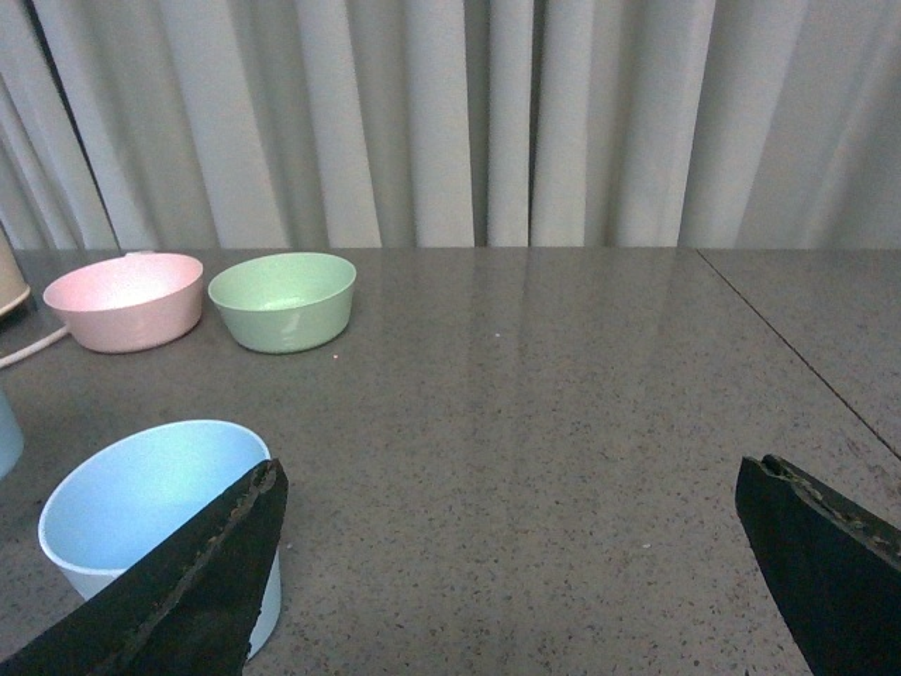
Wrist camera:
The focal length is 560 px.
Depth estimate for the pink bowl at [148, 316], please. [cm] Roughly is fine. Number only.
43
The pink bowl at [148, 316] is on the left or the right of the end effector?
left
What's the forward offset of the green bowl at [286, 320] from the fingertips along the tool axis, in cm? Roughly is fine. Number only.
29
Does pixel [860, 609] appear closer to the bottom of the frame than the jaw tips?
yes
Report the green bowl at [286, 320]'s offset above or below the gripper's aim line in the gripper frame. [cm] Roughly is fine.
12 down
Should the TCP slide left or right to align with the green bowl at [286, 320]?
left
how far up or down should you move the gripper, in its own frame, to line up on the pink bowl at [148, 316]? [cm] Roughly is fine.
13 down
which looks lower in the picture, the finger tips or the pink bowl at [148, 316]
the finger tips
